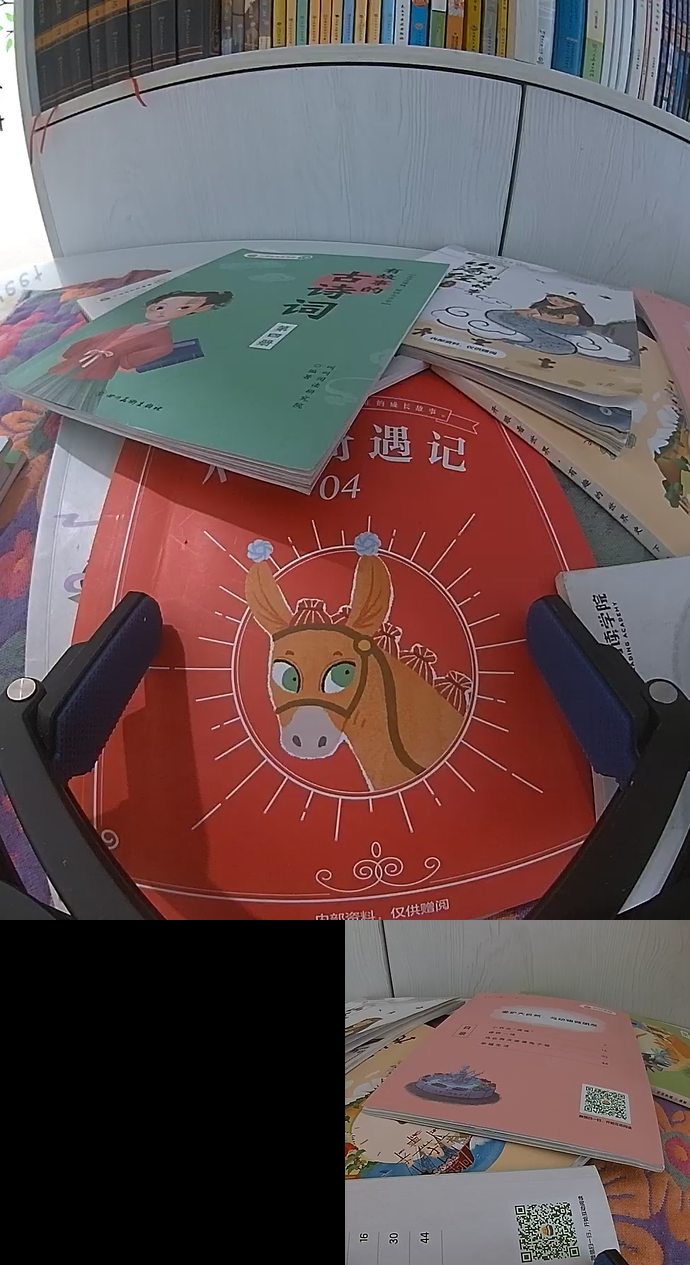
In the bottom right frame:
Is the sailing ship near (455, 1155) more than 0.4 m from where the picture was taken? True or false?
false
Which of the spot at pixel (523, 997) or the light green book near (683, 1068) is the shorter distance from the camera?
the light green book near (683, 1068)
Need the closer of the spot at pixel (453, 1082) and the white bookshelf near (506, 932) to the camera.
the spot at pixel (453, 1082)
Work out how far the spot at pixel (518, 1058) is from the camera's viewpoint. A rough figure will do.
0.21 m
I wonder if the pink book near (531, 1073) is further away from the camera than the spot at pixel (378, 1206). True or false?
true
